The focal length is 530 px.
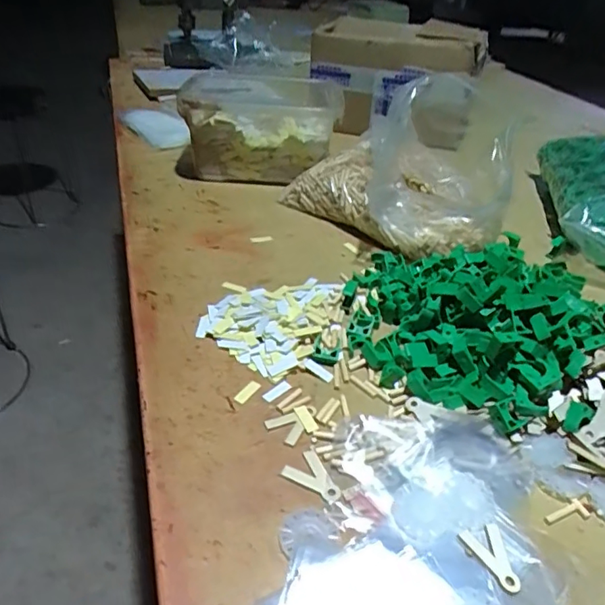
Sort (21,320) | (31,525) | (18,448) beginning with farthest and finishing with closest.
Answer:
1. (21,320)
2. (18,448)
3. (31,525)

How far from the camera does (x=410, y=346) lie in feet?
1.584

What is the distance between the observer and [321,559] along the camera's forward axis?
1.094ft

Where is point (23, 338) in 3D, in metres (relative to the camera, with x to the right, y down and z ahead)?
(-0.796, 0.104, 1.505)

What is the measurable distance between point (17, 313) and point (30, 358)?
161 millimetres

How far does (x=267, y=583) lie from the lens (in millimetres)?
321

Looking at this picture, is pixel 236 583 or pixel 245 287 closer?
pixel 236 583

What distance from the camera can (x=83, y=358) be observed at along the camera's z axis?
1.448m

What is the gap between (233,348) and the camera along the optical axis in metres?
0.492

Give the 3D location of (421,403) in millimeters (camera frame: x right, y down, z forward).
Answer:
(100, 84, 441)

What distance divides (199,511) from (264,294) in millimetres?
256

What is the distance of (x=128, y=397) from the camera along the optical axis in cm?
128.2

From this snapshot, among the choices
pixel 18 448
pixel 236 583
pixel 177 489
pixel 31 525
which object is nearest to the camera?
pixel 236 583

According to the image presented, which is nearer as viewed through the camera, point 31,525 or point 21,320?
point 31,525

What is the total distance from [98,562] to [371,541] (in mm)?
857

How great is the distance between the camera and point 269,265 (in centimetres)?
62.8

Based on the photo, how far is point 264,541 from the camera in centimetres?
34.4

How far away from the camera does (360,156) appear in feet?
2.355

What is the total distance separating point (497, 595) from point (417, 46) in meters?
0.863

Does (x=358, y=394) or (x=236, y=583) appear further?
(x=358, y=394)

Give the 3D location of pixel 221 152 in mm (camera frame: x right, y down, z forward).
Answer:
(-116, -215, 756)

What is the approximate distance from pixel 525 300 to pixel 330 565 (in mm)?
286

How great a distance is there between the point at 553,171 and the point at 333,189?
349 mm
